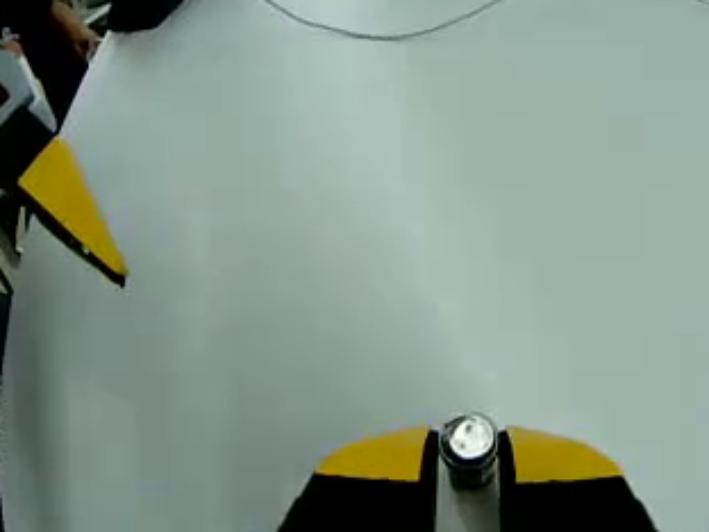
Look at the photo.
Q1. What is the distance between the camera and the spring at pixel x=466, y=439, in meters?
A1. Close to 0.110 m.

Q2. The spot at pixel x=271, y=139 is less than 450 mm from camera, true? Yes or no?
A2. Yes

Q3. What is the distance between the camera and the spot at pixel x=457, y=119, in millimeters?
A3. It's roughly 252 mm from the lens.

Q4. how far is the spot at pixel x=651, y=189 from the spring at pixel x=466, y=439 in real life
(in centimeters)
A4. My estimate is 17.1 cm.

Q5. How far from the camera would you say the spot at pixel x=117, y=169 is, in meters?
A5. 0.282 m from the camera.

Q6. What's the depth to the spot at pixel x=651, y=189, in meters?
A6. 0.203 m, roughly.

